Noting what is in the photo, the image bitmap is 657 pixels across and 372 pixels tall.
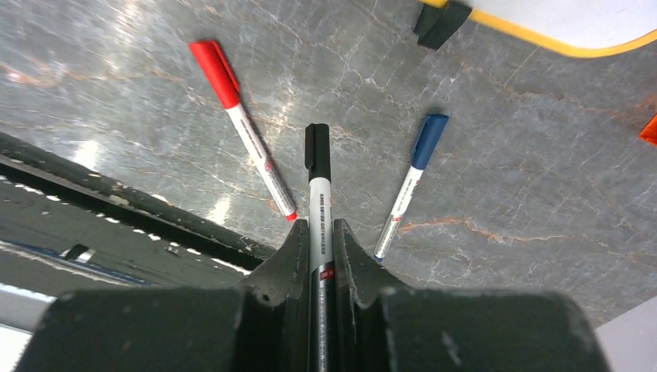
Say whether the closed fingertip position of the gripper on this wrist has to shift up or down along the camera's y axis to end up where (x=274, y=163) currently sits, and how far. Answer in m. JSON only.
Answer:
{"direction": "up", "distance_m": 0.034}

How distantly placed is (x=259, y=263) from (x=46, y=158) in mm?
179

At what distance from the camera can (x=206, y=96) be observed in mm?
211

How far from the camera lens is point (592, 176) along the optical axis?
0.898 ft

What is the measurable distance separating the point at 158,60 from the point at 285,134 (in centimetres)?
8.8

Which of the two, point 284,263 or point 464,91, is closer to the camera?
point 284,263

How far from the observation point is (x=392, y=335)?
0.030 metres

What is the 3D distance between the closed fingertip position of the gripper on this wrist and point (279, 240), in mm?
145

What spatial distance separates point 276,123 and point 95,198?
0.160m

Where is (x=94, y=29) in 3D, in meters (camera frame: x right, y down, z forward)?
(-0.130, -0.088, 0.185)

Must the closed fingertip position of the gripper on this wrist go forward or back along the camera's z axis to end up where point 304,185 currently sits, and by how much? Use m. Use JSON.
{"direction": "forward", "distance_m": 0.107}

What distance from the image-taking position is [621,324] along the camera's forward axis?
410 millimetres

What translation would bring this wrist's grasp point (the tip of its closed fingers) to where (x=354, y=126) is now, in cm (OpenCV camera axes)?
(2.0, -5.9, 8.2)

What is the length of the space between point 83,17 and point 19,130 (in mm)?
92

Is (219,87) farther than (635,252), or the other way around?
(635,252)

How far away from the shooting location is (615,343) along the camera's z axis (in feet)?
1.362

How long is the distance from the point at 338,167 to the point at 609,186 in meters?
0.234

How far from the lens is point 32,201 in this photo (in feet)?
0.807

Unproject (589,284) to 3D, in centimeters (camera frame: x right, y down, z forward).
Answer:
(28.6, 10.5, 36.1)

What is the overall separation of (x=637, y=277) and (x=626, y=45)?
1.025ft

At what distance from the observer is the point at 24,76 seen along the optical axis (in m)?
0.196

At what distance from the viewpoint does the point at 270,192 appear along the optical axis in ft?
0.845

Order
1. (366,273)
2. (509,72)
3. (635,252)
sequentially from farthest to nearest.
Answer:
(635,252) → (509,72) → (366,273)

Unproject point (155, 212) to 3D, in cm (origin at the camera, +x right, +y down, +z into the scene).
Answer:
(-13.8, 2.0, 26.9)

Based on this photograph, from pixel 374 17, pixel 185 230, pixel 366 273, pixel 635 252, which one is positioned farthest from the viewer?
pixel 635 252

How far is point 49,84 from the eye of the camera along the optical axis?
0.199 metres

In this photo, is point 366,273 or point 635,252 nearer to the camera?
point 366,273
